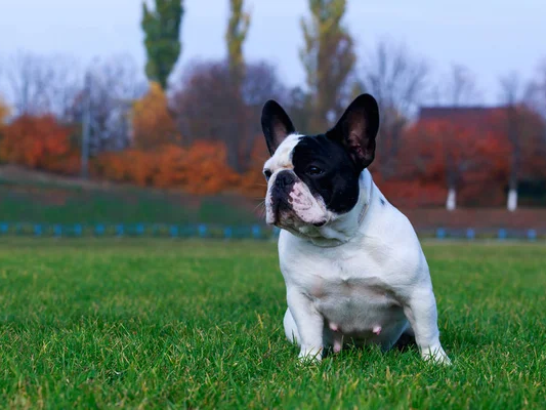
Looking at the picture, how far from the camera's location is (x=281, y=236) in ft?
14.4

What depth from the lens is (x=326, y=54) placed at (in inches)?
1940

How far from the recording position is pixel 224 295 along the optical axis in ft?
24.2

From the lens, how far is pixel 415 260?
3905mm

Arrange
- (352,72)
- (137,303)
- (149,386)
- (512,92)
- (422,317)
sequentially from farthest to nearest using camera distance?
1. (512,92)
2. (352,72)
3. (137,303)
4. (422,317)
5. (149,386)

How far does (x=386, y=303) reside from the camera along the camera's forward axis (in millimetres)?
4069

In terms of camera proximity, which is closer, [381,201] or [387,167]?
[381,201]

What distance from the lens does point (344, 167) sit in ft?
12.9

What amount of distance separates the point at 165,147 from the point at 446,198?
21.7 meters

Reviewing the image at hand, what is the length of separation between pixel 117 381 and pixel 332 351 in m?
1.67

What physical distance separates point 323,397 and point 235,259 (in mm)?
11267

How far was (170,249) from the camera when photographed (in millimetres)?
24023

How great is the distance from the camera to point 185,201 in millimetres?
48450

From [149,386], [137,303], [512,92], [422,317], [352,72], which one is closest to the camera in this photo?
[149,386]

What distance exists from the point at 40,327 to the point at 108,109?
2407 inches

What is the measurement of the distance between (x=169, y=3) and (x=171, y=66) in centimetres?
566

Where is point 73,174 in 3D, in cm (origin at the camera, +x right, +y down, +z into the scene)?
(-1543, -233, 5531)

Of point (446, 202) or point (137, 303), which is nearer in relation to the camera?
point (137, 303)

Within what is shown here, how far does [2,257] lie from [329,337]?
9201mm

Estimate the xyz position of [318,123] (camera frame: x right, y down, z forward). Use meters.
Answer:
(3.05, -5.51, 48.46)

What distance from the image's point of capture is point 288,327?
455 cm

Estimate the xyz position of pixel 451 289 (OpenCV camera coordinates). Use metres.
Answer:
(2.12, 1.01, 8.52)

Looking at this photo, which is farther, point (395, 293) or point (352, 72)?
point (352, 72)
